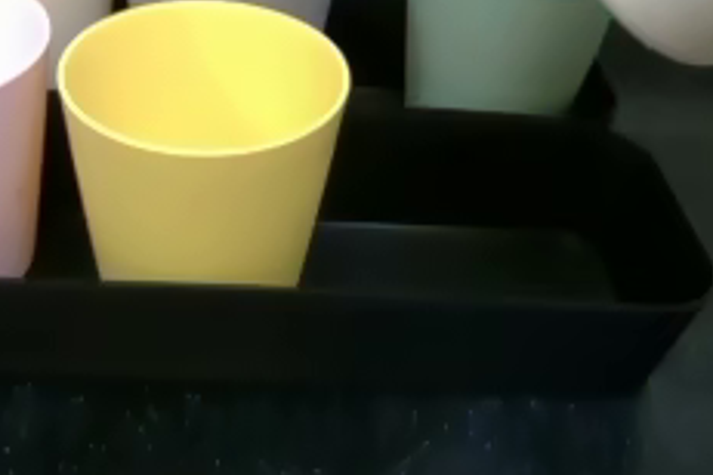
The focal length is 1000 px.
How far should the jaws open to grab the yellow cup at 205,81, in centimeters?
6.8 cm
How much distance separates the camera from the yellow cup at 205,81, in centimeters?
31.2 cm
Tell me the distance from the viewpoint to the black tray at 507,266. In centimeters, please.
34.9 cm
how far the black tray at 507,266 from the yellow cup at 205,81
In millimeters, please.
126 mm
